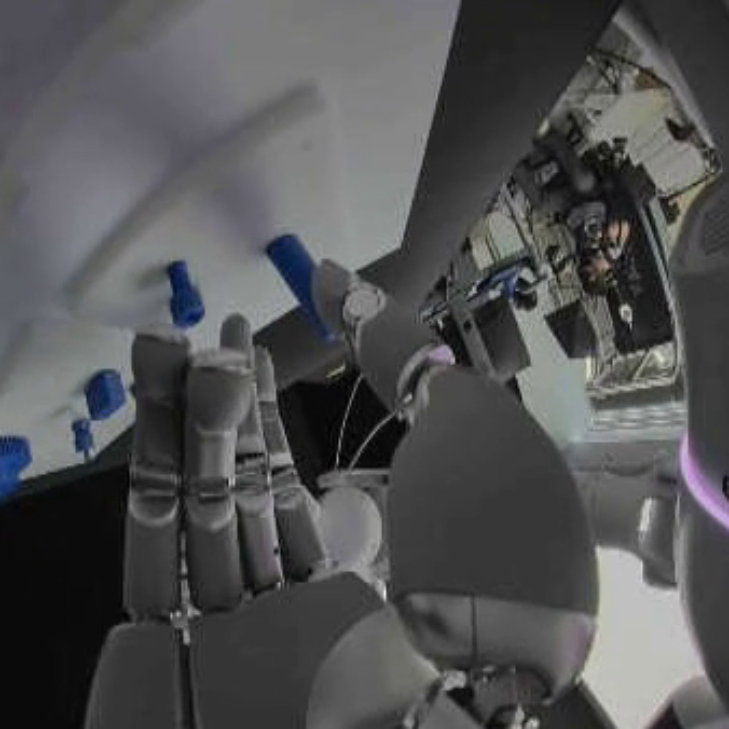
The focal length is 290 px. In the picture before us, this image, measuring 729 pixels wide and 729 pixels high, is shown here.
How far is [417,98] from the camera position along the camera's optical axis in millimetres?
99

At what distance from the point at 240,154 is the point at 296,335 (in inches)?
9.67

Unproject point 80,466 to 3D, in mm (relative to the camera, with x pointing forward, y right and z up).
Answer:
(259, -385, -101)

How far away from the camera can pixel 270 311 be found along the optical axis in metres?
0.21

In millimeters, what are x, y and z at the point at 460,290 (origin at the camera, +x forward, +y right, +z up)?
(1196, 410, 259)

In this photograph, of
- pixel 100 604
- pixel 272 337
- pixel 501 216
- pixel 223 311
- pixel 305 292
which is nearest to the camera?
pixel 305 292

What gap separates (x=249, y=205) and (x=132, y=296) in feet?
0.19

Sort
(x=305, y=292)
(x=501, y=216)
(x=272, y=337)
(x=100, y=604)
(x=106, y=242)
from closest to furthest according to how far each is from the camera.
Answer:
1. (x=106, y=242)
2. (x=305, y=292)
3. (x=272, y=337)
4. (x=100, y=604)
5. (x=501, y=216)

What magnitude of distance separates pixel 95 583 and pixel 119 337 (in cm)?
73.3

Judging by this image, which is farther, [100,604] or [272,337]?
[100,604]

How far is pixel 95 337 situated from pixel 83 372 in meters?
0.03

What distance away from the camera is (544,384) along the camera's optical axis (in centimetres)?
311.5

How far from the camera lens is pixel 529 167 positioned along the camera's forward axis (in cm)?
182.7

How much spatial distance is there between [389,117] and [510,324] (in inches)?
52.51

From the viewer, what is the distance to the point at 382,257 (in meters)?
0.25

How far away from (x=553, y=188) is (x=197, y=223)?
237.3cm

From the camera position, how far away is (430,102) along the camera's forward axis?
104mm

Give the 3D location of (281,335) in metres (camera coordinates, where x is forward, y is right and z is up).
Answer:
(0.292, -0.086, 0.025)

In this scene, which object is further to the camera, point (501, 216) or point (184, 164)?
point (501, 216)

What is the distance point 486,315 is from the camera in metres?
1.29

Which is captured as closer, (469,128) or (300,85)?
(300,85)

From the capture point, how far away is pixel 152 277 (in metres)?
0.10

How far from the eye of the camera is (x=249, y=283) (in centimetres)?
15.5
